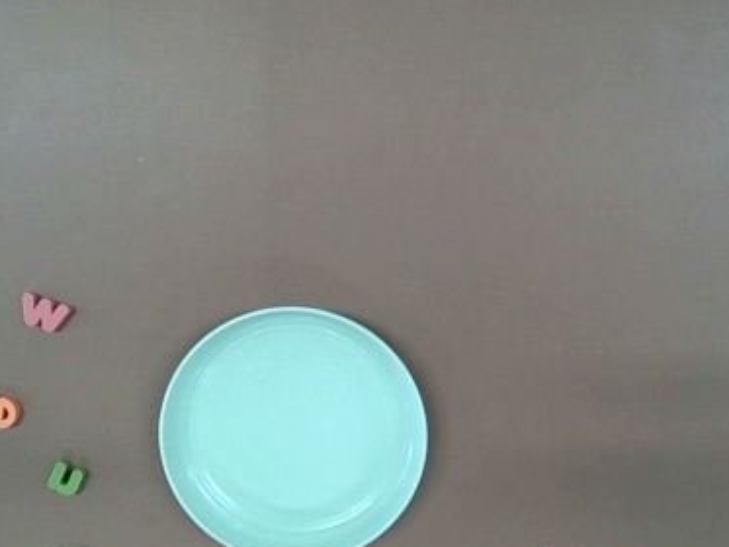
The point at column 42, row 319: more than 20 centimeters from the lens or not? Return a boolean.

True

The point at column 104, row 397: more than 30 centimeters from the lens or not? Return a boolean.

True

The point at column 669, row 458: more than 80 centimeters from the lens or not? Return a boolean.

False

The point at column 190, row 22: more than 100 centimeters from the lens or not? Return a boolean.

False

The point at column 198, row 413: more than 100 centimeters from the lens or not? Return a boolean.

False

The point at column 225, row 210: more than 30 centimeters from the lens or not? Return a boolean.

True

